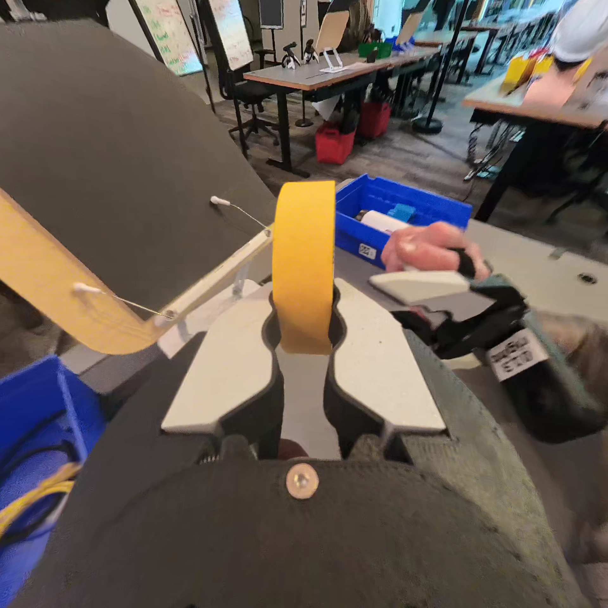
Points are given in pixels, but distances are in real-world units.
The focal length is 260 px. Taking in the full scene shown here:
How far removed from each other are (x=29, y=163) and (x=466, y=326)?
0.453m

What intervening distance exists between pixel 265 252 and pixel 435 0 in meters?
4.213

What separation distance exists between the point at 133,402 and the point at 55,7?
1691 millimetres

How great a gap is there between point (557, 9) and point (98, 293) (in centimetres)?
725.2

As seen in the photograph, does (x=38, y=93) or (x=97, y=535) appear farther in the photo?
(x=38, y=93)

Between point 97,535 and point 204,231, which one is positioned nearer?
point 97,535

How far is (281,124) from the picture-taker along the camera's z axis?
90.37 inches

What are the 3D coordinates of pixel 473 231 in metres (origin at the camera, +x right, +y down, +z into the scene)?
(0.459, -0.196, 0.690)

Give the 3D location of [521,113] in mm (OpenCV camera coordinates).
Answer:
(1075, -942, 1263)

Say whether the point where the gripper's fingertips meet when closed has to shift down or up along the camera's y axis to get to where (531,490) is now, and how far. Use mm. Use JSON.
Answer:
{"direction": "down", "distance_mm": 48}

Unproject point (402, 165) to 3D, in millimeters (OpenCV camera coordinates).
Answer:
(1023, -1432, 2637)

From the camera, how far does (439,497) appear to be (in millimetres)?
47

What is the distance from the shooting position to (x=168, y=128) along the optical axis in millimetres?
362

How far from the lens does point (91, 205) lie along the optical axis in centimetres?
28.9

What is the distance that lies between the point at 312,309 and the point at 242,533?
0.077 meters

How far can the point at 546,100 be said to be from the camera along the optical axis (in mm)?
1263

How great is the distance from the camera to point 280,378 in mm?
79

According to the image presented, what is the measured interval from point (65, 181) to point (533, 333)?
1.572 feet

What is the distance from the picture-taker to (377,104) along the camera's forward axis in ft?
9.591

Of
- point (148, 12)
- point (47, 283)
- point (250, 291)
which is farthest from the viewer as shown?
point (148, 12)

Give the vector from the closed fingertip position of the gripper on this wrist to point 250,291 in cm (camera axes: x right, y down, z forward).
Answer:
(-11.6, -1.7, 41.5)

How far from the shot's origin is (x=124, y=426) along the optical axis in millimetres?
62

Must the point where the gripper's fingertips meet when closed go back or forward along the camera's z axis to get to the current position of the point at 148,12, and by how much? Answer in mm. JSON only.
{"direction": "forward", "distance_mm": 817}

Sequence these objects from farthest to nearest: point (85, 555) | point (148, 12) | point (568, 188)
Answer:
point (568, 188)
point (148, 12)
point (85, 555)

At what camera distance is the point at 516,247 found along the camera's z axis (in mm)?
649

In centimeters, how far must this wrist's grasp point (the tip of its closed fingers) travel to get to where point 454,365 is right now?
41.9

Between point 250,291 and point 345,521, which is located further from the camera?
point 250,291
